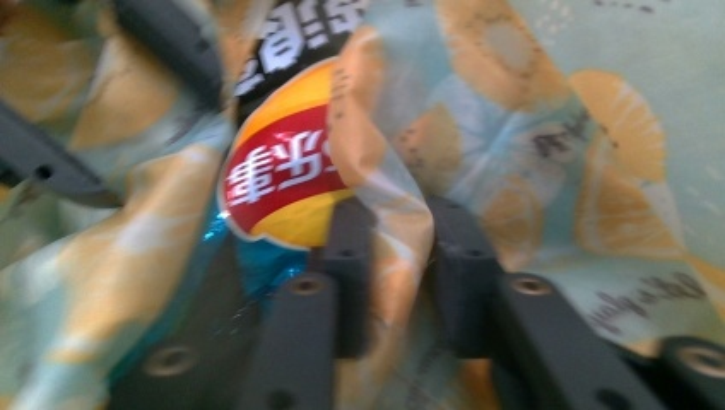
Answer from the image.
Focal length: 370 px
Tell me how far into the scene the point at <265, 393> sits, measured from the camera. Answer in centimetres.
~4.7 centimetres
What distance is the point at <271, 255> from the camera at, in centimetres?
~8.6 centimetres
How much distance separates the camera from the point at <327, 171>, in centimetres?
~8.5 centimetres
In this picture, how far from the camera is the point at <561, 257>, in centimetres?
~9.4 centimetres
